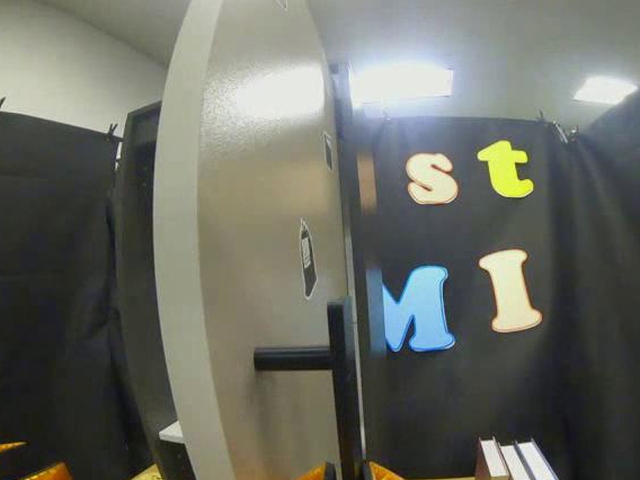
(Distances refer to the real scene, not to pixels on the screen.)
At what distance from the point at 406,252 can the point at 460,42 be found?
77.09 inches

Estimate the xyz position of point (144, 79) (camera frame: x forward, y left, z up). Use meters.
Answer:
(2.396, 1.387, 1.519)

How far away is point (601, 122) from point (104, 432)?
2149 millimetres

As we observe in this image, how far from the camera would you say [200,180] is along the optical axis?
0.091 meters

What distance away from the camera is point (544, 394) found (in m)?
0.881

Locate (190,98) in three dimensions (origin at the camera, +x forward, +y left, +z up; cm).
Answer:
(9.4, 3.7, 4.8)

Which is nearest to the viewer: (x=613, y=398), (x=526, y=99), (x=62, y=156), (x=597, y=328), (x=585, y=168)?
(x=613, y=398)

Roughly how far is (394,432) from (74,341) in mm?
1199

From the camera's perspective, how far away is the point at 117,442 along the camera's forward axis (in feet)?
3.223

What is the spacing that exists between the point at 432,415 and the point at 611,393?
1.863 feet

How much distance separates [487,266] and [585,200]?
0.473 m

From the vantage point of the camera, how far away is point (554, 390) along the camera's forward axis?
0.878 metres

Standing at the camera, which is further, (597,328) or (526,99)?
(526,99)

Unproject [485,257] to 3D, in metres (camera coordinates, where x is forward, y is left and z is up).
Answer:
(1.102, -0.537, -0.049)

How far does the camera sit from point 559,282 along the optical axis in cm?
100.7

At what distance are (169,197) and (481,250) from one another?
1.171 metres

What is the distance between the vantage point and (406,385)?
3.316 ft

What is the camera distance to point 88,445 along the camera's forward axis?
3.066 ft

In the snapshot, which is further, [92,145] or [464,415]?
[92,145]

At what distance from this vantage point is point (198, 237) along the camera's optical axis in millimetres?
88

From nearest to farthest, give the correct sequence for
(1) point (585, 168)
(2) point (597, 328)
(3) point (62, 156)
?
(2) point (597, 328), (1) point (585, 168), (3) point (62, 156)

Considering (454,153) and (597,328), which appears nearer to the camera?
(597,328)

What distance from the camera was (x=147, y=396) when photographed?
14.06 inches
